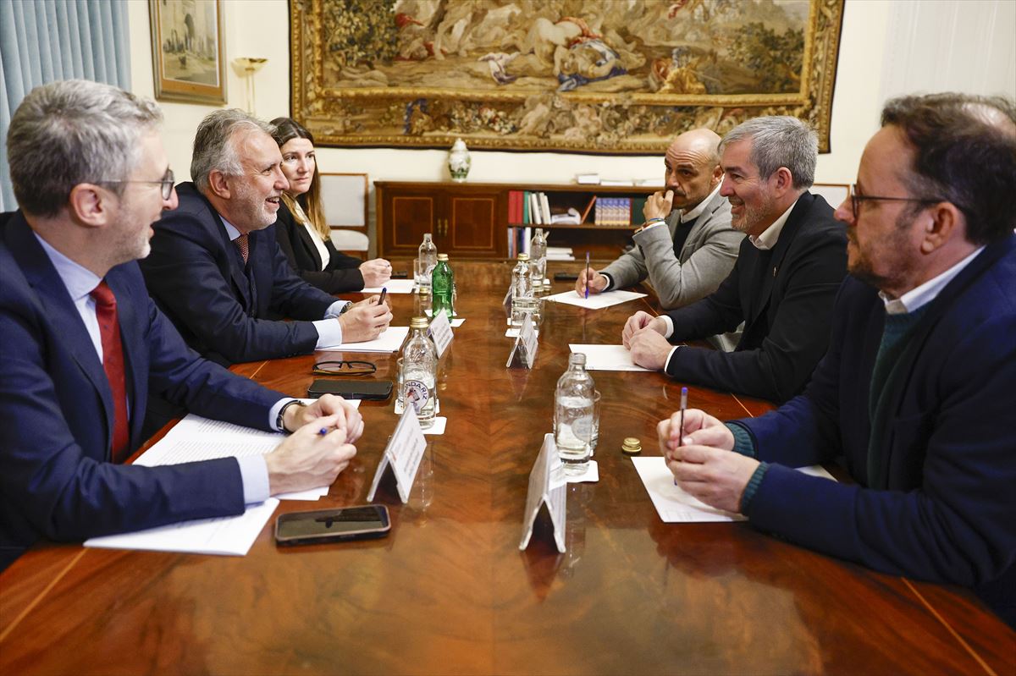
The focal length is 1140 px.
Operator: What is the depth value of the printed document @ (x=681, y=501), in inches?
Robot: 63.2 inches
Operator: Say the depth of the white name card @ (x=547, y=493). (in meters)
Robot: 1.464 meters
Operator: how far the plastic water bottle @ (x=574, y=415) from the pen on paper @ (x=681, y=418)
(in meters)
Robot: 0.192 meters
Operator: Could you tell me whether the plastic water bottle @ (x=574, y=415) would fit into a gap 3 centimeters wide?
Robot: No
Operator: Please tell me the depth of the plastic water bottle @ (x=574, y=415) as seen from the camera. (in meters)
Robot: 1.780 meters
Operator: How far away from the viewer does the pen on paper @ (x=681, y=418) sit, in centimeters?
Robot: 166.1 centimeters
